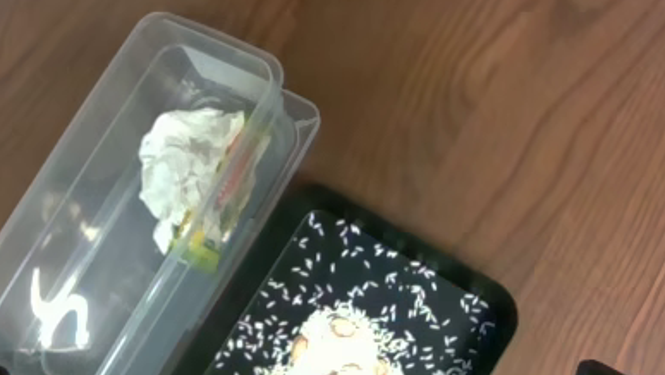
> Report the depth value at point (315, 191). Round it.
0.46 metres
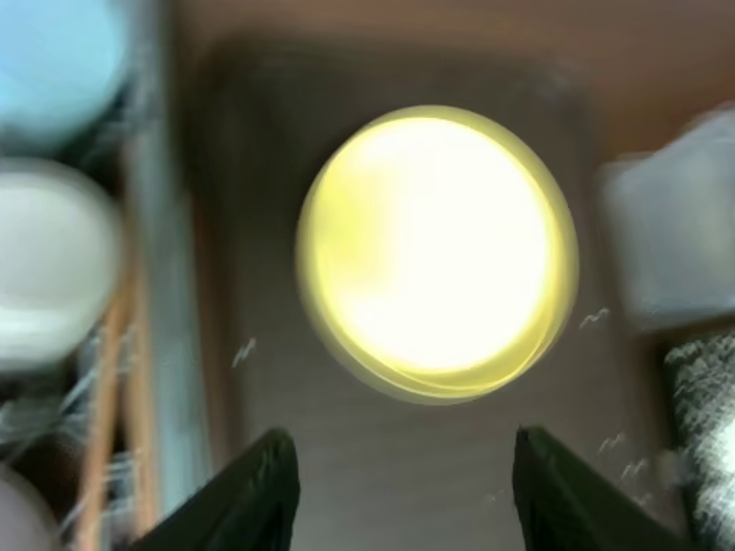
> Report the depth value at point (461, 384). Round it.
0.32 metres
